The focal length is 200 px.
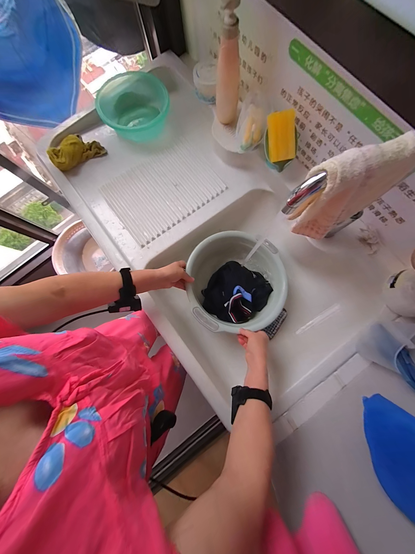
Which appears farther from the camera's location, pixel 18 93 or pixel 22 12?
pixel 18 93

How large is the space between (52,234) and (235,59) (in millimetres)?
1131

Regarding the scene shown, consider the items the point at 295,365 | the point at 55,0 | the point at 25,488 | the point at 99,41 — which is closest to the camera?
the point at 25,488

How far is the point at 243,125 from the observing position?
0.520 m

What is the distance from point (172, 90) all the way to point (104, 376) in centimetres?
94.4

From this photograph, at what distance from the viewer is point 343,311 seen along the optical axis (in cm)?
58.8

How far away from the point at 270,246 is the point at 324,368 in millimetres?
371

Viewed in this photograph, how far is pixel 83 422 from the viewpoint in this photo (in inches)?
7.74

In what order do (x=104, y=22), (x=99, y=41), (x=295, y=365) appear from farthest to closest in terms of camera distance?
(x=99, y=41), (x=104, y=22), (x=295, y=365)

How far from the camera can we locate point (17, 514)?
129 millimetres

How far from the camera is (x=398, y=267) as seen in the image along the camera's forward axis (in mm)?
497

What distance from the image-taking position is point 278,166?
528 millimetres

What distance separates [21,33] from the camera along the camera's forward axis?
0.612m

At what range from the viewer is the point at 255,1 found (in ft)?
1.295

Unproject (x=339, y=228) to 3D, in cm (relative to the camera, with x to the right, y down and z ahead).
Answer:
(33.1, -12.2, 49.2)

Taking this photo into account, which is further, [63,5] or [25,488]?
[63,5]

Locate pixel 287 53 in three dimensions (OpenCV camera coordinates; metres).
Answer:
(0.175, -0.486, 0.426)

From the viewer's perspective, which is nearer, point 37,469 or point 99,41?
point 37,469

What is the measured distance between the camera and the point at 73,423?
0.636 feet

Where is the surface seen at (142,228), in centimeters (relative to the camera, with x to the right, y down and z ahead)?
(-20.1, -15.0, 60.2)

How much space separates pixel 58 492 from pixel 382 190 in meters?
0.499

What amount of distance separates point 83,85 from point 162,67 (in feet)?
1.335

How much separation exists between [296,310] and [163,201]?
578mm
